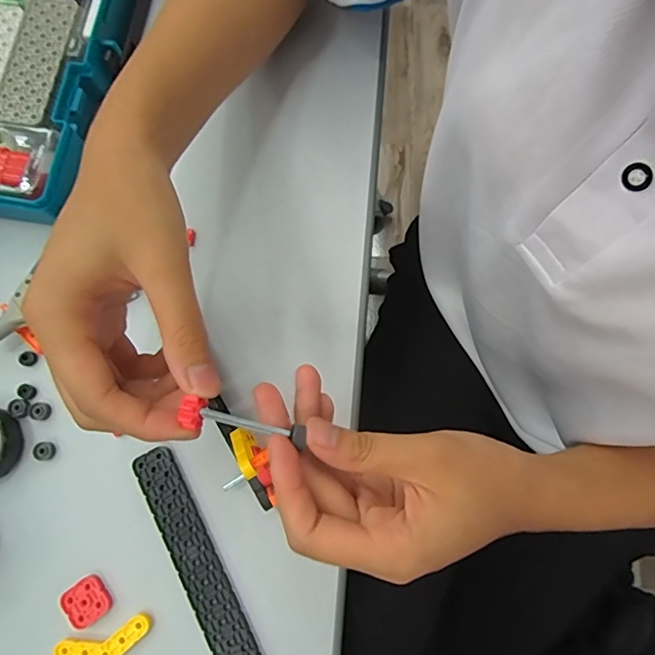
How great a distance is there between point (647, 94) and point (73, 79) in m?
0.35

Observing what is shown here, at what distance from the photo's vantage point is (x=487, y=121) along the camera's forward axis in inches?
9.25

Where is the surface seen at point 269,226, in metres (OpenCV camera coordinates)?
(-0.042, -0.072, 0.363)

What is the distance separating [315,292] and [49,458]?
8.22 inches

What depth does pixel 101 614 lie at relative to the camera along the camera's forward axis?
0.995 feet

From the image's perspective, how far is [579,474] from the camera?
248 mm

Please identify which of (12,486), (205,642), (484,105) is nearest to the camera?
(484,105)

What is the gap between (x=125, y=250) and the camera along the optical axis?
20.7cm

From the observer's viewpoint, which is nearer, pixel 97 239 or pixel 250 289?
pixel 97 239

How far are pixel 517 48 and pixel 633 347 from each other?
0.14 meters

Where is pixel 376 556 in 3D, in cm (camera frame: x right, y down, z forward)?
(2.0, 9.4, 20.0)

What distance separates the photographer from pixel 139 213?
0.704 ft

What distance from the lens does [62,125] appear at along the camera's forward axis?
0.34 m

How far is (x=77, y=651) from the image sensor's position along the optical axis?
29.9 cm

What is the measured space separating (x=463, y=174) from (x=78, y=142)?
260 mm

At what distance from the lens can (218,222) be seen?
0.36 metres

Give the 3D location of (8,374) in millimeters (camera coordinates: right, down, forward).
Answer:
(-218, 32, 343)

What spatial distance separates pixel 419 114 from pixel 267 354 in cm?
91.5

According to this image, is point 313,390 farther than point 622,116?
Yes

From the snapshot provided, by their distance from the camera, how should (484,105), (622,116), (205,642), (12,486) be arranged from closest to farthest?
(622,116) < (484,105) < (205,642) < (12,486)

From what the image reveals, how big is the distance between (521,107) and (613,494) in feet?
0.64

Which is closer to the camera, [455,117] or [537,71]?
[537,71]

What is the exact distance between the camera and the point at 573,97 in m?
0.19
